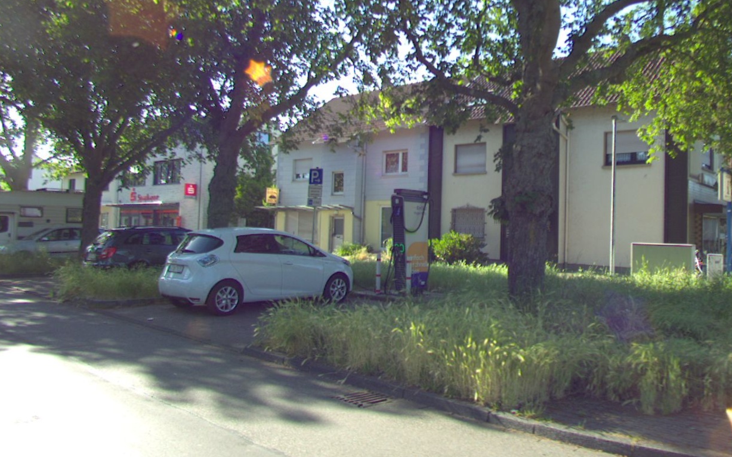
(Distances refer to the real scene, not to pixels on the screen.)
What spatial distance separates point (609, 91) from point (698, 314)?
256 inches

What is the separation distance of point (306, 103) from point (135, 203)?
39615 millimetres

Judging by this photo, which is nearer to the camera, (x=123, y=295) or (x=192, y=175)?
(x=123, y=295)

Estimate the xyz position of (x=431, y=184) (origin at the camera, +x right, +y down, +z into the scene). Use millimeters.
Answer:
(3193, -2065, 28537)

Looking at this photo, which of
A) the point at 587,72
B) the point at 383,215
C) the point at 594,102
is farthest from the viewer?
the point at 383,215

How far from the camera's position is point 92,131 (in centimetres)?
2026

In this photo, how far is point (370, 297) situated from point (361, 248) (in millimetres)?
17605

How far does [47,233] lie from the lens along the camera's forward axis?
22253 mm

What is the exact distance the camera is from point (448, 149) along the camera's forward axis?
28005 millimetres

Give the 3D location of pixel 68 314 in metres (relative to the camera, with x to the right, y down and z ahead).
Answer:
(-5.21, 1.47, 11.24)

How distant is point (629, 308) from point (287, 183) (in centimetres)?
2988

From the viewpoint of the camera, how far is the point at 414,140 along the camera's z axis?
29551 mm

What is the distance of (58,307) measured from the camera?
12218mm

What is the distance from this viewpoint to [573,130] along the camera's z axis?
77.3 feet

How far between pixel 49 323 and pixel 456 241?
1708 cm

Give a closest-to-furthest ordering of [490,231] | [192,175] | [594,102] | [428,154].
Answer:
[594,102]
[490,231]
[428,154]
[192,175]

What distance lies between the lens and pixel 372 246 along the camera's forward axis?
3138cm

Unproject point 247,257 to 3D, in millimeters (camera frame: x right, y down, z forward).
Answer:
(-2147, 503, 11306)

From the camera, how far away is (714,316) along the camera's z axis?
24.4 feet

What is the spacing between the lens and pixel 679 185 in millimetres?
20449

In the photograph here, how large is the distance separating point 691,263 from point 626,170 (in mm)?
9535

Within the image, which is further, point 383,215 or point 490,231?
point 383,215
